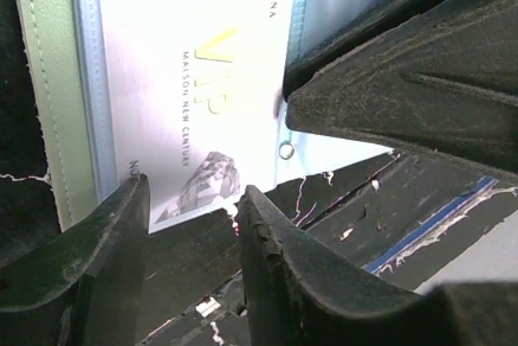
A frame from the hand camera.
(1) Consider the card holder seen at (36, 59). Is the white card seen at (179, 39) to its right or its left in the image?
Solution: right
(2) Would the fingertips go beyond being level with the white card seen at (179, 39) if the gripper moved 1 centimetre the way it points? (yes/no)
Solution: No.
